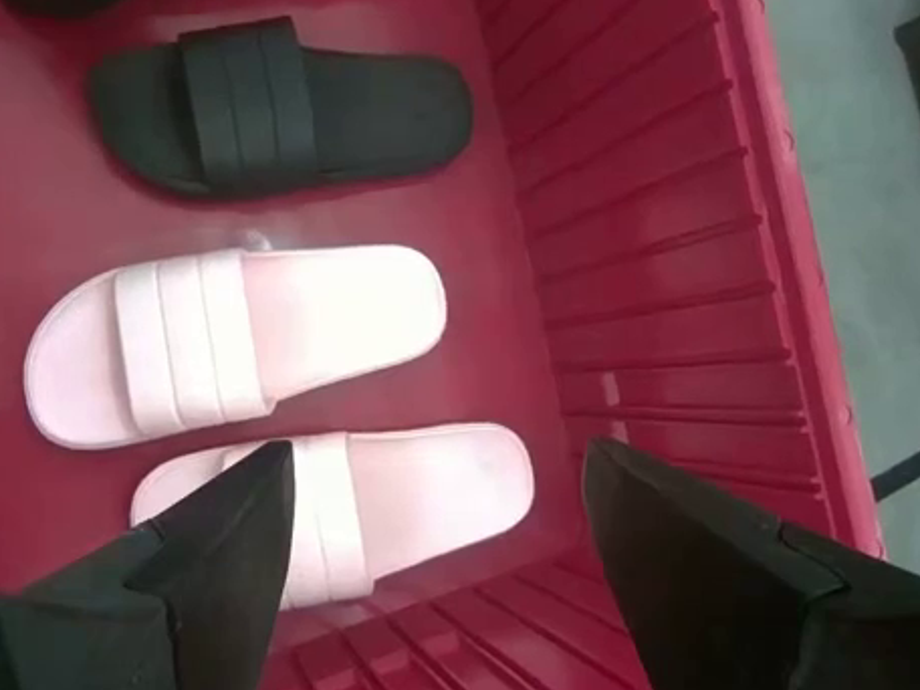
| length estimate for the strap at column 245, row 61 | 98 mm. |
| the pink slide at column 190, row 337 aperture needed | 93 mm. |
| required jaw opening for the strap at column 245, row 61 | 68 mm. |
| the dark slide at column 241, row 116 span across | 100 mm. |
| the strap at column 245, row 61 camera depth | 384 mm. |
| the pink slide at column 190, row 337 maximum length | 252 mm. |
